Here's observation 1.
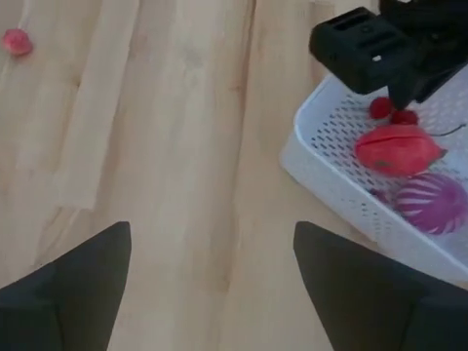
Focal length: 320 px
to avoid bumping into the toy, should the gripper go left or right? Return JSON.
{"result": "left"}

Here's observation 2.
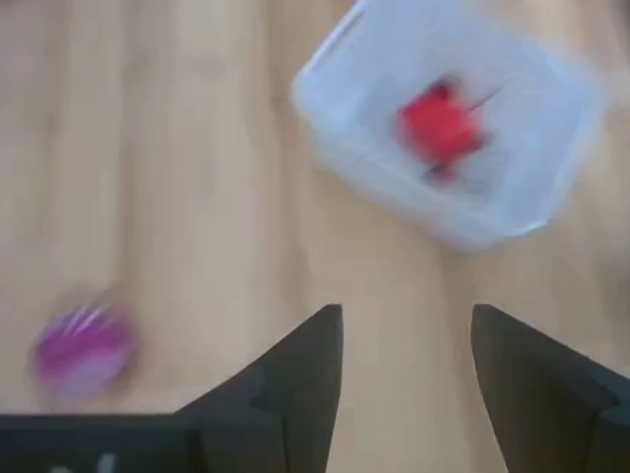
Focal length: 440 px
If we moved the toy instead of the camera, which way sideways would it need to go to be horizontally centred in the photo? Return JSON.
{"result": "right"}

